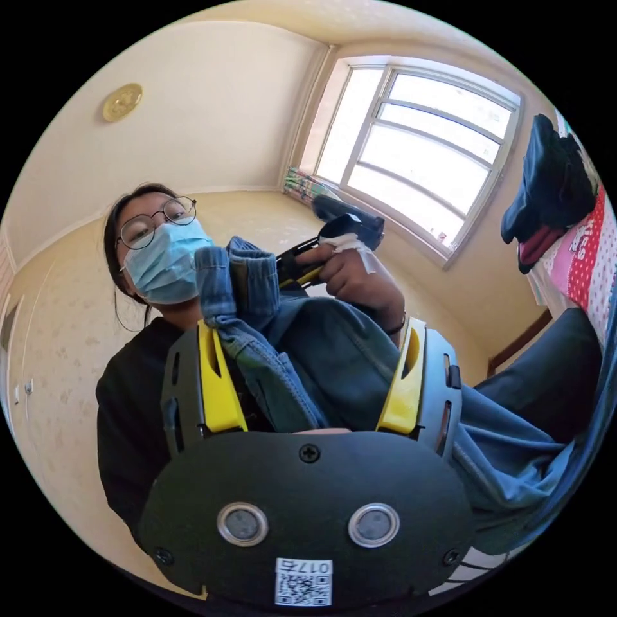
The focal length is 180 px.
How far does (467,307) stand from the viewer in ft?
2.844

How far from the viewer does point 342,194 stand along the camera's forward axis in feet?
4.233

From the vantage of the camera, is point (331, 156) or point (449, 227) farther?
point (331, 156)

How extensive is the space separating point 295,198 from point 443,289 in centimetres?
157.5

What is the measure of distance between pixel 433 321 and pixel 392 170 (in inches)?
46.71

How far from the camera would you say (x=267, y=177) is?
1635mm

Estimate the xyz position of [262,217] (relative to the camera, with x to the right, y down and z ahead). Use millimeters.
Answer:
(-297, -695, 1145)

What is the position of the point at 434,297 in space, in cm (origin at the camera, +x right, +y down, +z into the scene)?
(88.7, -12.6, 104.2)

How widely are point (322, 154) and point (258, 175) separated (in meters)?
0.727

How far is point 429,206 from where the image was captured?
38.07 inches

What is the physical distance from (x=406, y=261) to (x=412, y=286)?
20.3cm

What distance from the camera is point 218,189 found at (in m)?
1.434

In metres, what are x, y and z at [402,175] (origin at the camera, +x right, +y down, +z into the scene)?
(0.744, -1.076, 1.009)

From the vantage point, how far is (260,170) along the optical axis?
5.015 ft

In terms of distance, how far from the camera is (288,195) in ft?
5.499

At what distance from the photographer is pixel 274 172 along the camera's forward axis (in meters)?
1.624

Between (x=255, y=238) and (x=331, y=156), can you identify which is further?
(x=331, y=156)

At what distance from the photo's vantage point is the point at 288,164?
4.911ft

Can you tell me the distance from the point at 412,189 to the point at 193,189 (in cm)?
189.9

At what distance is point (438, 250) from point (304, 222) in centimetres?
97.1
